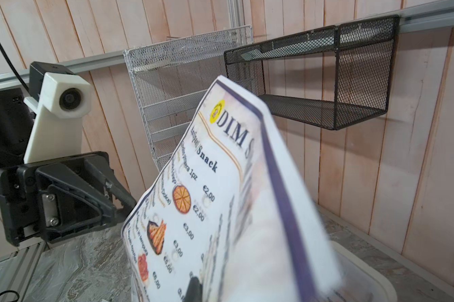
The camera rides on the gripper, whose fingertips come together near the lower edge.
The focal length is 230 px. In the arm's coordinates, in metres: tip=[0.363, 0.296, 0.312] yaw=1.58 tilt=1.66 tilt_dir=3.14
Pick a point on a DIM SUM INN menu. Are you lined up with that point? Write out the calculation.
DIM SUM INN menu: pixel (223, 222)
Going straight down, the gripper lands at: (205, 289)
Offset right in the picture ≈ 0.010 m
Offset up in the picture ≈ 0.019 m
Picture right, in the arm's axes = (cos(yaw), sin(yaw)) = (cos(1.58), sin(1.58)) = (-0.009, 1.000)
Picture up, in the arm's axes = (-sin(yaw), cos(yaw)) = (-1.000, -0.009)
Move = offset right * picture right + offset up * picture up = 0.010 * (-0.009, 1.000) + 0.019 * (-1.000, -0.009) = (-0.019, 0.010) m
New position = tip + move = (0.363, 0.296) + (-0.019, 0.010) = (0.344, 0.306) m
Length of the move = sqrt((-0.019)^2 + 0.010^2) = 0.021 m
Lined up (within 0.02 m)? 0.021 >= 0.02, so no
